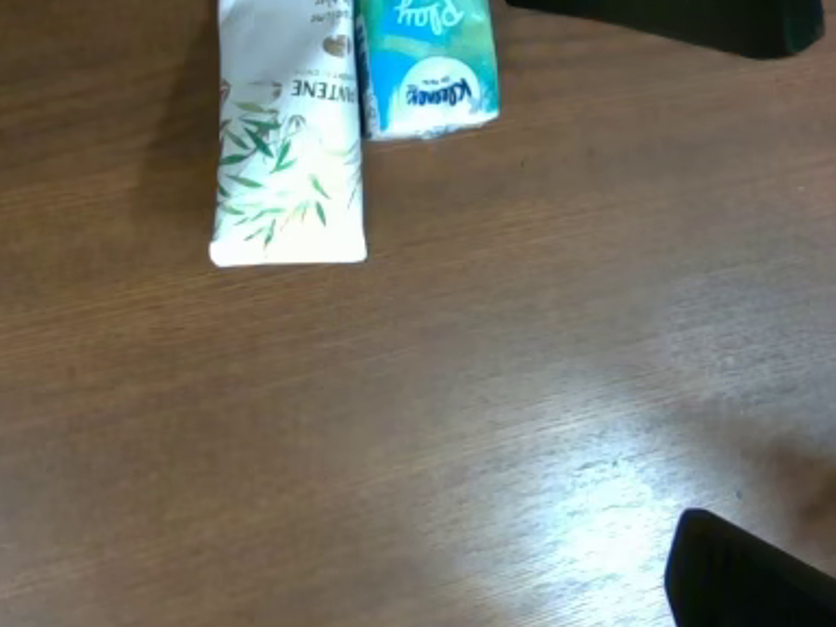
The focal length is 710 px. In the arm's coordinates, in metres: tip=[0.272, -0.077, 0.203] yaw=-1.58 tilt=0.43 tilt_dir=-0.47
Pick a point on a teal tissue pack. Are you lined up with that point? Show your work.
Teal tissue pack: pixel (426, 53)
Going straight down, the gripper lands at: (223, 344)
Gap right in the picture ≈ 0.078 m
Gap up in the picture ≈ 0.121 m
Picture right, in the arm's axes = (cos(yaw), sin(yaw)) = (cos(-1.58), sin(-1.58)) = (-0.009, -1.000)
Picture up, in the arm's axes = (-sin(yaw), cos(yaw)) = (1.000, -0.009)
Move = gap right × picture right + gap up × picture up = 0.078 × (-0.009, -1.000) + 0.121 × (1.000, -0.009) = (0.120, -0.079) m
Goal = tip + move = (0.272, -0.077) + (0.120, -0.079) = (0.392, -0.156) m
Length of the move = √(0.120² + (-0.079)²) = 0.144 m
Lined up (within 0.02 m)? 0.144 ≥ 0.02, so no
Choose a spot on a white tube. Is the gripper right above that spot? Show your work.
White tube: pixel (287, 129)
Going straight down, the gripper lands at: (223, 344)
Gap right in the picture ≈ 0.021 m
Gap up in the picture ≈ 0.086 m
Picture right, in the arm's axes = (cos(yaw), sin(yaw)) = (cos(-1.58), sin(-1.58)) = (-0.009, -1.000)
Picture up, in the arm's axes = (-sin(yaw), cos(yaw)) = (1.000, -0.009)
Move = gap right × picture right + gap up × picture up = 0.021 × (-0.009, -1.000) + 0.086 × (1.000, -0.009) = (0.086, -0.022) m
Goal = tip + move = (0.272, -0.077) + (0.086, -0.022) = (0.358, -0.099) m
Length of the move = √(0.086² + (-0.022)²) = 0.089 m
Lined up (within 0.02 m)? 0.089 ≥ 0.02, so no
